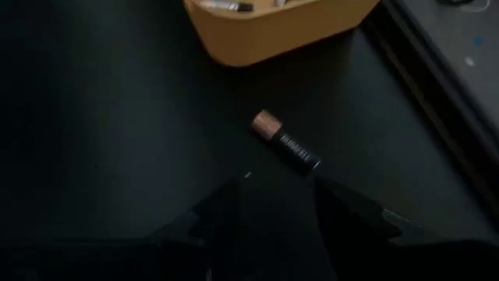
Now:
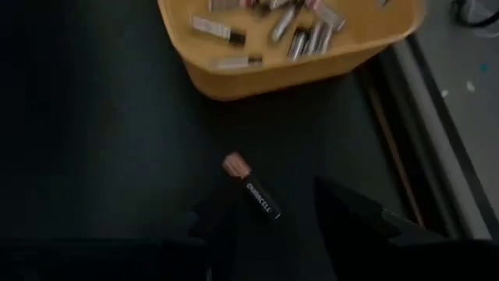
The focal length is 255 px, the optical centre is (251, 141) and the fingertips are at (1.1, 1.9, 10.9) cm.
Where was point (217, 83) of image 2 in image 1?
[230, 33]
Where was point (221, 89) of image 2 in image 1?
[233, 44]
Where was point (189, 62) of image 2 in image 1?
[194, 5]
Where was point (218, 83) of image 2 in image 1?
[231, 33]
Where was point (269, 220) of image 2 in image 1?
[308, 169]
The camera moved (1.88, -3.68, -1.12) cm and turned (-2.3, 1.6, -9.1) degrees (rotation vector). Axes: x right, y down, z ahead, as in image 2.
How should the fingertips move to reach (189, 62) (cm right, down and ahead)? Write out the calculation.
Same point in image 1: (194, 5)
Lens distortion: small
With the camera's turn undone = (194, 5) rotated by (2.3, -1.6, 9.1) degrees = (209, -17)
Disparity in y = -17 - 62 = -79 px
Pixels from centre = -17 - 141 = -158 px
Depth = (focal length * move down - pixels from centre * move ahead) / disparity = (255 * (-3.68) - (-158) * (-1.12)) / (-79) = (-938.4 - 176.96) / (-79) = -1115.36 / (-79) = 14.1 cm
Right of the camera = (x - centre x) * depth / focal length = (189 - 251) * 14.1 / 255 = -3.4 cm
Down from the camera = (y - centre y) * depth / focal length = (62 - 141) * 14.1 / 255 = -4.4 cm
Offset = (right, down, depth) - fingertips = (-3.4, -4.4, 14.1) - (1.1, 1.9, 10.9) = (-4.5, -6.3, 3.2) cm
Is that point where the fingertips would close? no
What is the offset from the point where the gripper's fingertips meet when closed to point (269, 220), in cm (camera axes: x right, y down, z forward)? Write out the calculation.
Same point in image 1: (308, 169)
Lens distortion: small
With the camera's turn undone = (308, 169) rotated by (2.3, -1.6, 9.1) degrees = (296, 167)
Disparity in y = 167 - 220 = -53 px
Pixels from centre = 167 - 141 = 26 px
Depth = (focal length * move down - pixels from centre * move ahead) / disparity = (255 * (-3.68) - 26 * (-1.12)) / (-53) = (-938.4 - (-29.12)) / (-53) = -909.28 / (-53) = 17.2 cm
Right of the camera = (x - centre x) * depth / focal length = (269 - 251) * 17.2 / 255 = 1.2 cm
Down from the camera = (y - centre y) * depth / focal length = (220 - 141) * 17.2 / 255 = 5.3 cm
Offset = (right, down, depth) - fingertips = (1.2, 5.3, 17.2) - (1.1, 1.9, 10.9) = (0.1, 3.4, 6.3) cm
Is that point where the fingertips would close? no
